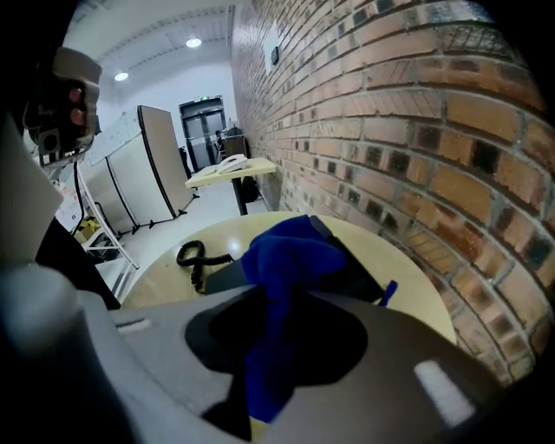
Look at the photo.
Relative to the camera, the cloth @ (287, 261) sits at a depth of 0.105 m.
Relative to the camera, the spot at pixel (300, 121) sits at a depth of 0.493 m.
Relative to the camera, the spot at pixel (251, 187) sits at a depth of 2.104 m.
